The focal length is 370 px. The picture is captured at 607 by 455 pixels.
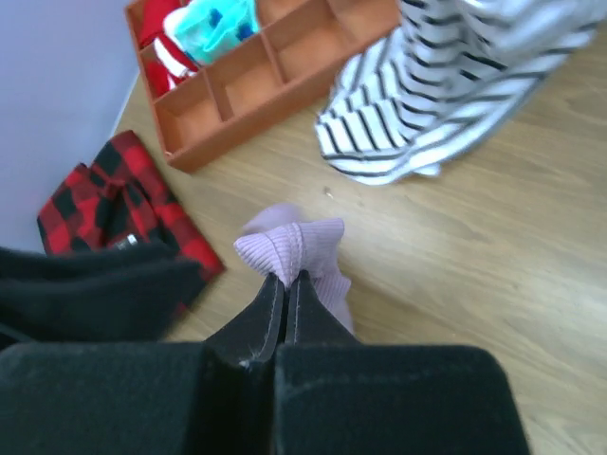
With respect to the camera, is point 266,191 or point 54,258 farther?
point 266,191

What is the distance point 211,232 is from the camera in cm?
47.4

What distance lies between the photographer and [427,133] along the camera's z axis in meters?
0.356

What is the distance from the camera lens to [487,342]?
34.6 cm

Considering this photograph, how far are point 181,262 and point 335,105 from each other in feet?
0.811

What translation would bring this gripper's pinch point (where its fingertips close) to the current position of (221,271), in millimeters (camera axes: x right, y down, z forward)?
(-97, 32, 306)

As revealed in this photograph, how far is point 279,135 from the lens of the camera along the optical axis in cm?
45.7

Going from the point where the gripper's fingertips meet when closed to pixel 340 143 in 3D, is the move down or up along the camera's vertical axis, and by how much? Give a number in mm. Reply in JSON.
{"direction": "up", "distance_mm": 110}

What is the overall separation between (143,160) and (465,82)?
40.4 cm

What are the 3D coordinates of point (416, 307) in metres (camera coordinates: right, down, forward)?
(0.111, 0.078, 0.373)

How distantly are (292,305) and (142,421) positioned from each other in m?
0.076

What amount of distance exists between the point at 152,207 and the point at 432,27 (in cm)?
38.1

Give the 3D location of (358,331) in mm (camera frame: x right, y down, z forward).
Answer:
(56, 107, 391)

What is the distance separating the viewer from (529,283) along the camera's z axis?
341mm

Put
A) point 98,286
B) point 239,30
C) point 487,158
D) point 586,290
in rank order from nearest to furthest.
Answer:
point 98,286 → point 586,290 → point 487,158 → point 239,30

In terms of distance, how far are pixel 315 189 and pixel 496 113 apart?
200mm

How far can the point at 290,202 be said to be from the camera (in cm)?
43.9

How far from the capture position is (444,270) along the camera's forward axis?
14.51 inches

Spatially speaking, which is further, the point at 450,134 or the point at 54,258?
the point at 450,134

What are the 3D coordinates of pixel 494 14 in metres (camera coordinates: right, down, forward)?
(0.086, -0.098, 0.168)

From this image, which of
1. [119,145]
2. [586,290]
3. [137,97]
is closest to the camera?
[586,290]

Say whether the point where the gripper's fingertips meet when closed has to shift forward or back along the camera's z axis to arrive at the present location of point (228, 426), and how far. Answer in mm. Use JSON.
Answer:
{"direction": "back", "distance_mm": 101}

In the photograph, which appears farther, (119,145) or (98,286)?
(119,145)

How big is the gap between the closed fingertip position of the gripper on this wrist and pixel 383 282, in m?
0.257

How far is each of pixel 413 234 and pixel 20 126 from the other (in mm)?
531

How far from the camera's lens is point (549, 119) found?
0.353m

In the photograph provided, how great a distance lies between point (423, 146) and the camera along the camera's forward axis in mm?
354
